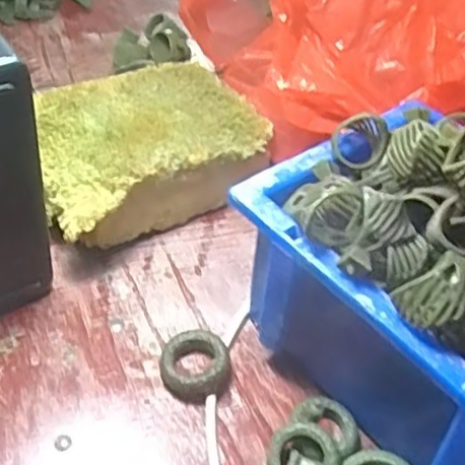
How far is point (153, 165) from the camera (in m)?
0.364
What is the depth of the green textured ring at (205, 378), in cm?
30.1
